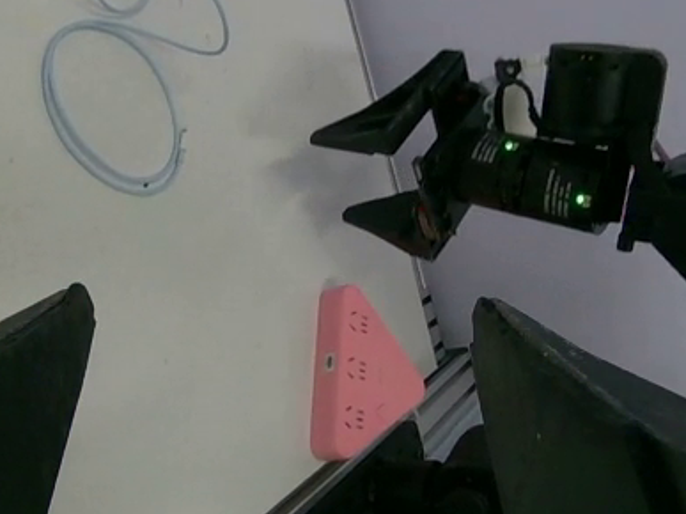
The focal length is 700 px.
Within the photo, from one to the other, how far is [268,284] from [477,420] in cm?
41.9

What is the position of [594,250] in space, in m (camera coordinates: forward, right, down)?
(0.787, 0.280, -0.008)

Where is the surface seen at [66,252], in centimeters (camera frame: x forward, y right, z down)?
(41.3, -16.8, -0.3)

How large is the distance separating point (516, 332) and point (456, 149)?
0.384 meters

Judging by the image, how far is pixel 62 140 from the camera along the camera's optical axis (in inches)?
16.64

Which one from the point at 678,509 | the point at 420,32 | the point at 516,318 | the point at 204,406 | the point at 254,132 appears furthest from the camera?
the point at 420,32

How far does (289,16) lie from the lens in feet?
2.224

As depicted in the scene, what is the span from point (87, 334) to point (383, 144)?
1.175 ft

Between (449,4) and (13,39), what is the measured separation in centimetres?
54.0

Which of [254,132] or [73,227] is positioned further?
[254,132]

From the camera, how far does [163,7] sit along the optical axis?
52.2cm

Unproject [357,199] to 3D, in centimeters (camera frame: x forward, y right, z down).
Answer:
(72.5, 1.4, -6.1)

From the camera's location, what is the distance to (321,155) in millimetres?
682

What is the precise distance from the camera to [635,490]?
78mm

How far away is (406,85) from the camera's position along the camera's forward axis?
500 millimetres

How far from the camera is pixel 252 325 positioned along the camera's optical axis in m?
0.550

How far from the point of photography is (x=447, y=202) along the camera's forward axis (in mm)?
509

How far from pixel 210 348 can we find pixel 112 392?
0.307 ft

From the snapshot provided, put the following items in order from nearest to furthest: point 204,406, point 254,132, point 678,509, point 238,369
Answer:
point 678,509 < point 204,406 < point 238,369 < point 254,132

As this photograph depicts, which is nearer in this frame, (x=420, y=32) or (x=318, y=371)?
(x=318, y=371)

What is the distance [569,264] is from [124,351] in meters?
0.542

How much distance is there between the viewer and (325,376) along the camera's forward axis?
0.598 meters

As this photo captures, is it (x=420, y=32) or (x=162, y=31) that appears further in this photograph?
(x=420, y=32)
